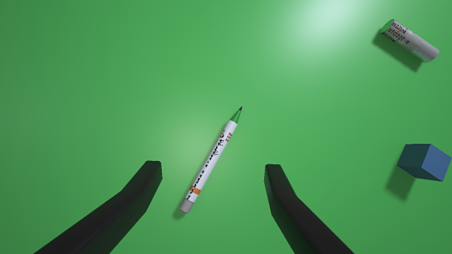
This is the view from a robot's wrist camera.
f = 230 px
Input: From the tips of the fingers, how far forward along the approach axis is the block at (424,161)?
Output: ~101 millimetres
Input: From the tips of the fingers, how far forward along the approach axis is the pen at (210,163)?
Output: ~83 millimetres
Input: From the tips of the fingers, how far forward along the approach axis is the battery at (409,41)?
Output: ~174 millimetres
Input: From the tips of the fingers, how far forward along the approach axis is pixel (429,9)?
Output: ~220 millimetres
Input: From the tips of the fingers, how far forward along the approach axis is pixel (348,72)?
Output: ~161 millimetres
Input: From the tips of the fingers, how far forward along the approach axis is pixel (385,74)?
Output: ~168 millimetres
